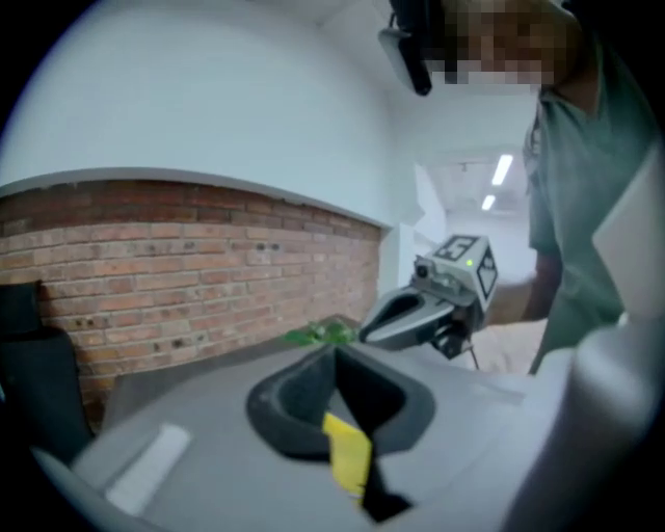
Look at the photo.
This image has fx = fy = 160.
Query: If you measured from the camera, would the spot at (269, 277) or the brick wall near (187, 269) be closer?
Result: brick wall near (187, 269)
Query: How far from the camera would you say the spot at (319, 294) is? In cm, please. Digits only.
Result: 90.5
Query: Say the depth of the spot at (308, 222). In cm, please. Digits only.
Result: 80.2
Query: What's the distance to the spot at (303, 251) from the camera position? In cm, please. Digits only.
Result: 80.3
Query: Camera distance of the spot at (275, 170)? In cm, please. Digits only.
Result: 50.5
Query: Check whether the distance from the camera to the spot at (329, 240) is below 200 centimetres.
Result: Yes
